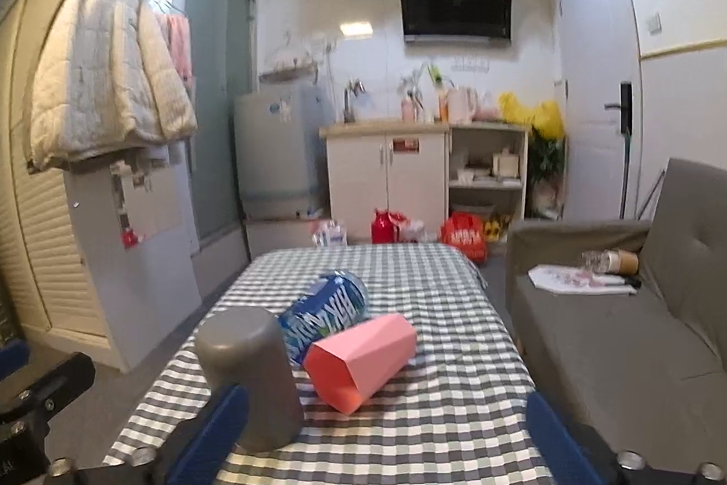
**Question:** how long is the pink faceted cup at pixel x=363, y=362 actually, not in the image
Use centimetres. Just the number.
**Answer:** 10.7

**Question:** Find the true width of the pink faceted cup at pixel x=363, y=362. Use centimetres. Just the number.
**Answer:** 5.8

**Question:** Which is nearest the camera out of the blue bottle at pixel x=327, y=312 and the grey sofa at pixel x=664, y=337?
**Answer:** blue bottle

